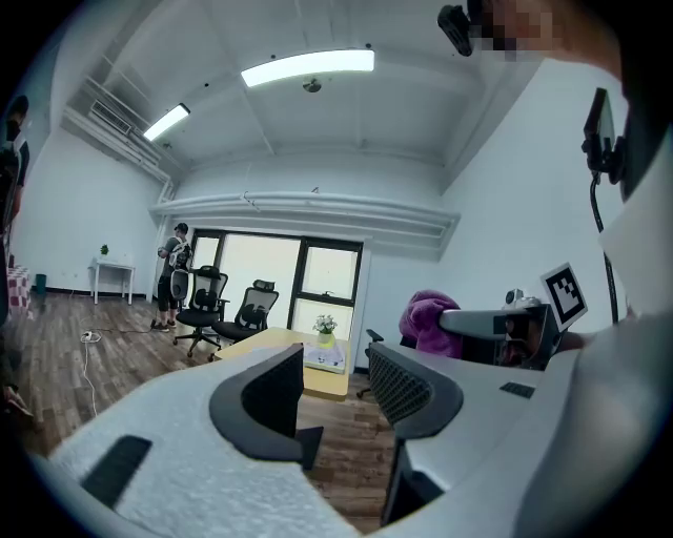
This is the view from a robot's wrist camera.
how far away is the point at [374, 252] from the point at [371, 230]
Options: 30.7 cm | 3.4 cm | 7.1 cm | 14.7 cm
30.7 cm
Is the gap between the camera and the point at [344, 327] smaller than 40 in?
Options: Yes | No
No
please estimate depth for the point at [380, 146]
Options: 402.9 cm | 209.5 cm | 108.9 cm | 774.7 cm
209.5 cm
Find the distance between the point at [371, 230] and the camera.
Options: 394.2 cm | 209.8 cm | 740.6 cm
209.8 cm
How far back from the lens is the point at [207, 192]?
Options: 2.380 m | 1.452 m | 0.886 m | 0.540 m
2.380 m
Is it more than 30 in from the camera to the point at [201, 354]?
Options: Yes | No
Yes
